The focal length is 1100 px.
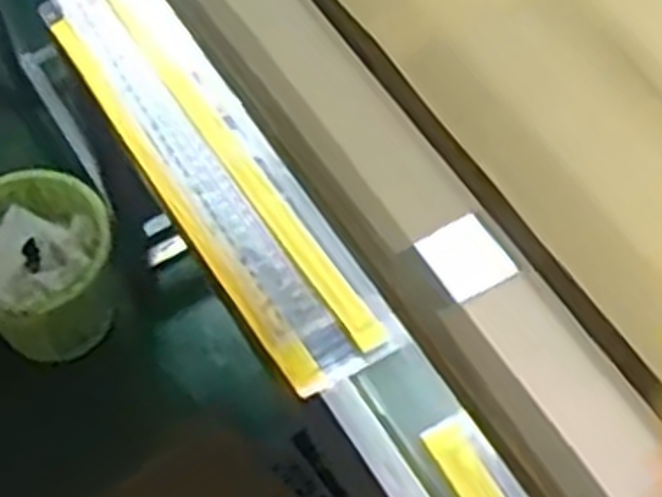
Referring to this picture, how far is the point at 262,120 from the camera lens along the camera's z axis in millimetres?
887

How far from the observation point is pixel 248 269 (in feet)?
3.298

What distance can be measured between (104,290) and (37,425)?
0.968 feet

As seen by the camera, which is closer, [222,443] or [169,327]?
[222,443]

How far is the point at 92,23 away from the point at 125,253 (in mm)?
558

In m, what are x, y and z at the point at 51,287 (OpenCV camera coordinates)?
(-0.387, 0.054, 1.531)

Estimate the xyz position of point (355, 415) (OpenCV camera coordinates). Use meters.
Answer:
(0.021, 0.144, 0.945)

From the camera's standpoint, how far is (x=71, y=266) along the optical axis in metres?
1.543

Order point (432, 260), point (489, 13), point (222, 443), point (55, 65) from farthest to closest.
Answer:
1. point (55, 65)
2. point (222, 443)
3. point (489, 13)
4. point (432, 260)

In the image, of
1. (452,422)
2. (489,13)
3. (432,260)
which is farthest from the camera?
(452,422)

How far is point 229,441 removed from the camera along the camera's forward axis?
1.507m

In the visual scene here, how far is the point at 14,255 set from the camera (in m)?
1.541

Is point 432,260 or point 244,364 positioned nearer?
point 432,260

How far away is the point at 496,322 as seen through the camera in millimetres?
662

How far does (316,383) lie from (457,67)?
12.22 inches

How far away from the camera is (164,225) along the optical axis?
1.652 meters

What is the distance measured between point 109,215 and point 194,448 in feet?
1.157

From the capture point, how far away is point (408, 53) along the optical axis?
2.424 ft

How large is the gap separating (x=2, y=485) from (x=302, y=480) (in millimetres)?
569

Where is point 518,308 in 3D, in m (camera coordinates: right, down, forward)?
(0.114, 0.036, 0.666)

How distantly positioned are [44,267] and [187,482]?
35.6 cm

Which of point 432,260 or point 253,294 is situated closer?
point 432,260

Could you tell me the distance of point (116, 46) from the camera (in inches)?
45.06
